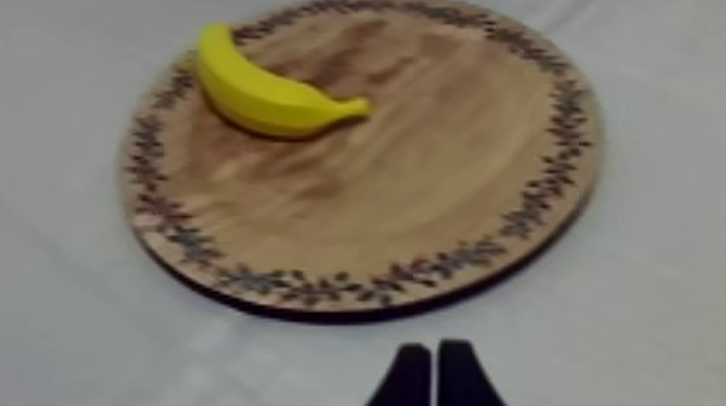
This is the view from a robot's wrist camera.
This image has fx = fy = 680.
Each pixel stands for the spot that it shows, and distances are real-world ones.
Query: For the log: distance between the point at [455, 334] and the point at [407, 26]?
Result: Approximately 26.6 centimetres.
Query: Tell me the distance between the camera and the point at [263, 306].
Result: Approximately 32.6 centimetres.
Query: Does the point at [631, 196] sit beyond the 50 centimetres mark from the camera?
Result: No.
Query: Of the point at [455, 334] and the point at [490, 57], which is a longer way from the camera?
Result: The point at [490, 57].
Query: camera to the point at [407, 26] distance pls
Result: Approximately 49.0 centimetres.
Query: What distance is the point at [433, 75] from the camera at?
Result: Approximately 44.7 centimetres.
